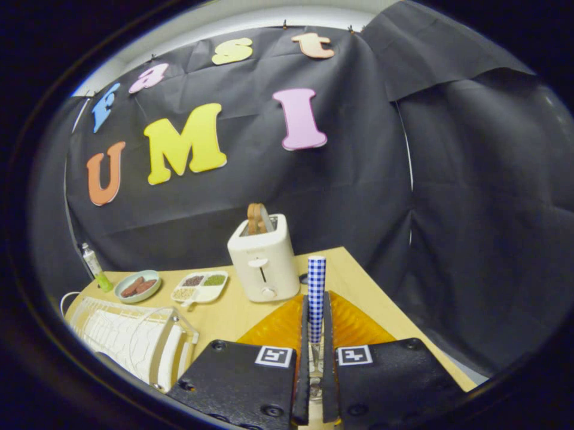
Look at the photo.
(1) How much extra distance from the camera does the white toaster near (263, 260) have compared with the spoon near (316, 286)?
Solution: Looks like 22.7cm.
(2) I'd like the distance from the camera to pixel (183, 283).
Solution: Looks like 47.9cm.
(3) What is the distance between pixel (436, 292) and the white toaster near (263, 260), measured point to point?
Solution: Looks like 72.6cm.
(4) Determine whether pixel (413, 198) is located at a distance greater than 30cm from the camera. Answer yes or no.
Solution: Yes
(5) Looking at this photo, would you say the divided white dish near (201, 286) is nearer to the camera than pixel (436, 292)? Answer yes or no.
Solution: Yes
